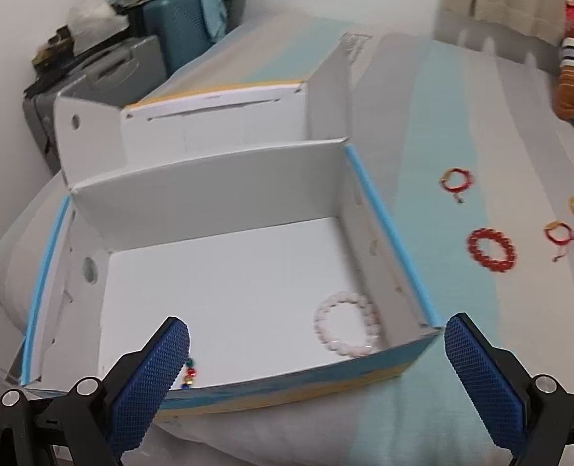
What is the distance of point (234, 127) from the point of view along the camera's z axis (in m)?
0.535

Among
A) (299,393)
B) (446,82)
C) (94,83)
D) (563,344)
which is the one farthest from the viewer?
(446,82)

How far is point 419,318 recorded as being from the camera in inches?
8.71

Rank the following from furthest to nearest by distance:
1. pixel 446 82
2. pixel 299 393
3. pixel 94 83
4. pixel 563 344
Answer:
pixel 446 82, pixel 94 83, pixel 563 344, pixel 299 393

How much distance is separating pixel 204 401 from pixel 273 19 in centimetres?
130.0

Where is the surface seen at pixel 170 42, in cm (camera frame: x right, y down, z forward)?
(-40.8, -64.1, 89.3)

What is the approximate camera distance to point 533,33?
733 millimetres

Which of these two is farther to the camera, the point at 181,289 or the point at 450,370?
the point at 181,289

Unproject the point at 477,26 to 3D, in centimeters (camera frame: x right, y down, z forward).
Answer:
(72.8, -82.4, 89.4)

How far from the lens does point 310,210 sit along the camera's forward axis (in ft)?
1.341

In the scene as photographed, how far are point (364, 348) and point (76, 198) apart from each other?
1.202 feet

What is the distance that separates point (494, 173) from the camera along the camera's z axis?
0.492 metres

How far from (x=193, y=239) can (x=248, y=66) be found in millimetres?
659

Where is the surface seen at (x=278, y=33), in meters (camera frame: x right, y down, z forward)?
(-0.045, -0.719, 0.996)

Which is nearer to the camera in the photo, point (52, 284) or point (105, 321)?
point (52, 284)

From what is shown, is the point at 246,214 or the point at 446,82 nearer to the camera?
the point at 246,214

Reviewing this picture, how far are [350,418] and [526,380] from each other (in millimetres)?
249

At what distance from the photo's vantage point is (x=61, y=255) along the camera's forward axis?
0.277m

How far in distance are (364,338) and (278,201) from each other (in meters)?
0.189

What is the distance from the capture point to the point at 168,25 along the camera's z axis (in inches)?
33.48

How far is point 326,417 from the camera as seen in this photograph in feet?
0.881

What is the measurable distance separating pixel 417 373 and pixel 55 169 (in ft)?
3.549

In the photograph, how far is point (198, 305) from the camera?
34.8cm
